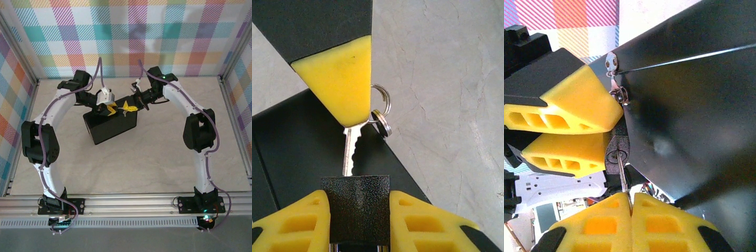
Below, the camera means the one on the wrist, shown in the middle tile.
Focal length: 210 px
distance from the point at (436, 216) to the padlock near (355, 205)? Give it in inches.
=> 1.1
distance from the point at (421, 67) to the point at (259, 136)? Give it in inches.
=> 12.5
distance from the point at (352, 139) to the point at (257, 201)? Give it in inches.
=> 2.5
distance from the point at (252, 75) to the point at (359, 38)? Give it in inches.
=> 16.1
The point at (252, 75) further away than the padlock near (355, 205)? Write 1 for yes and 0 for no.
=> 1
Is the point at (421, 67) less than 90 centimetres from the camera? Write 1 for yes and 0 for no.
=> 1
